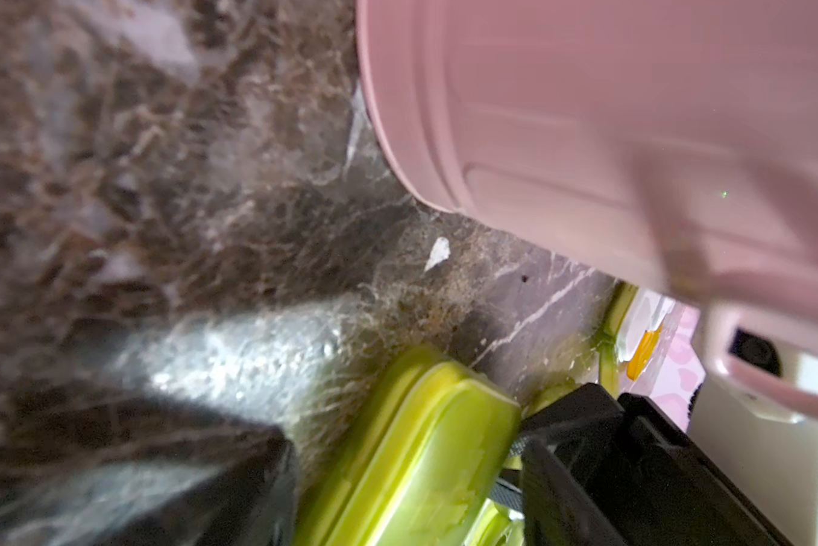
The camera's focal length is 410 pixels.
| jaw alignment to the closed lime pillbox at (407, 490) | Left: 0.0 centimeters; down: 1.3 centimeters |
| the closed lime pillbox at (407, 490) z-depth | 10.3 centimeters |
